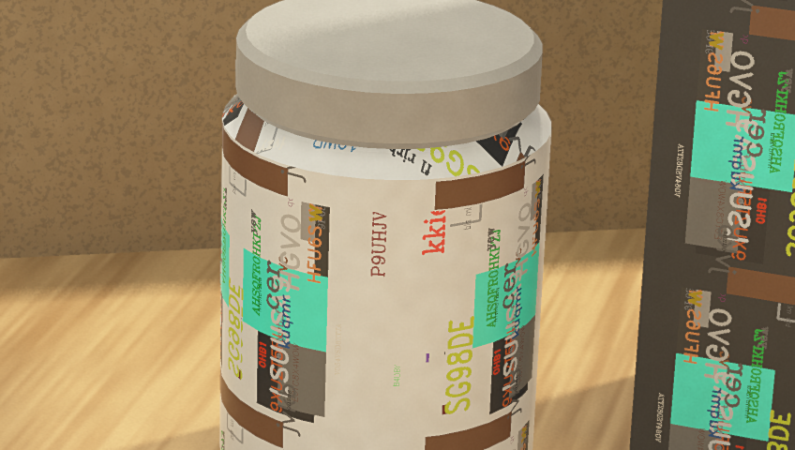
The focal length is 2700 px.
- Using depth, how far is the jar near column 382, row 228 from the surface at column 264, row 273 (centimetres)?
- roughly 3.1 centimetres
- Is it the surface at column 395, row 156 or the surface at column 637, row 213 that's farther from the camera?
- the surface at column 637, row 213
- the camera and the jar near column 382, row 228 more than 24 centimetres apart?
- yes
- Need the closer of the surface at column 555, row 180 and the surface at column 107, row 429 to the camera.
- the surface at column 107, row 429
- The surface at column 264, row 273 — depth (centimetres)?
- roughly 57.9 centimetres
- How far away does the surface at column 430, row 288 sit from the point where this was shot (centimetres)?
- roughly 57.1 centimetres
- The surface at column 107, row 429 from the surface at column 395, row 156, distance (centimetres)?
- roughly 12.1 centimetres
